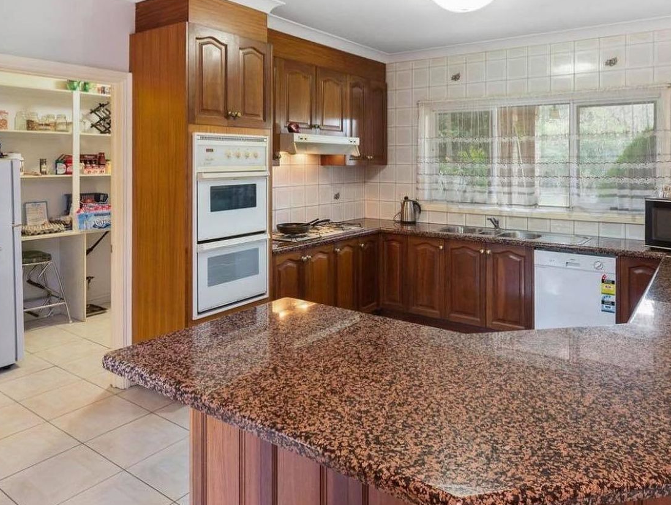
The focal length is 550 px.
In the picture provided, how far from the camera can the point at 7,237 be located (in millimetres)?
3816

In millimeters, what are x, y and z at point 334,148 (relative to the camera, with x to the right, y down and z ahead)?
(-4, -795, 4190)

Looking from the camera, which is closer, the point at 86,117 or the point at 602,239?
the point at 602,239

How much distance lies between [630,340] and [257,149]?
2.45 m

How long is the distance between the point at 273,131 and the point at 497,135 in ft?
6.12

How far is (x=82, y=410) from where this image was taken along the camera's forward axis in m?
3.14

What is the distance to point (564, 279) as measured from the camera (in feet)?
12.0

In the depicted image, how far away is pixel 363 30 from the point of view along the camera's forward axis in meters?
4.03

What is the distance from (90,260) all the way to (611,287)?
4569mm

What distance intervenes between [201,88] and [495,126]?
2490 millimetres

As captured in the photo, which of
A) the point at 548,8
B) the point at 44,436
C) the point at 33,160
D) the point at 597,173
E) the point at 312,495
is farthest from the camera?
the point at 33,160

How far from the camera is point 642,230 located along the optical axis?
3.82 m

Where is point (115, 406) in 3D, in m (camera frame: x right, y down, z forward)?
(-1.24, 0.88, 3.19)

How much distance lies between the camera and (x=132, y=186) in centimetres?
329

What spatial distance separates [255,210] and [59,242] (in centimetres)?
258

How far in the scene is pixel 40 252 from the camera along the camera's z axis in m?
4.81

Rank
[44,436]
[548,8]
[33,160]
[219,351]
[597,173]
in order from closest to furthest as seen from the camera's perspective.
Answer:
[219,351], [44,436], [548,8], [597,173], [33,160]

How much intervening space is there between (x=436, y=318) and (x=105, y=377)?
2.41 m

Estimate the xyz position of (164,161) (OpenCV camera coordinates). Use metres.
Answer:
(-0.95, -0.51, 3.09)

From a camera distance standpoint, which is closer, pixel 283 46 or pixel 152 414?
pixel 152 414

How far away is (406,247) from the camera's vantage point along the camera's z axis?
14.6 ft

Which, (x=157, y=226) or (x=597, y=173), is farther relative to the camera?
(x=597, y=173)

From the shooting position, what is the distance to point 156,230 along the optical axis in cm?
319
